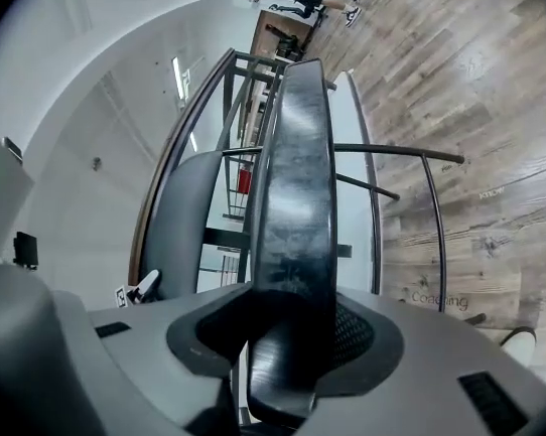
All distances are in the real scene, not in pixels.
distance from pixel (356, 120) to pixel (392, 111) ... 24.8 cm
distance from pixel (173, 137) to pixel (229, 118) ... 28.5 cm
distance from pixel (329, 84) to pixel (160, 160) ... 136.0 cm
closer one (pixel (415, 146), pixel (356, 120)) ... Pixel (415, 146)
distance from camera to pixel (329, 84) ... 94.7 cm
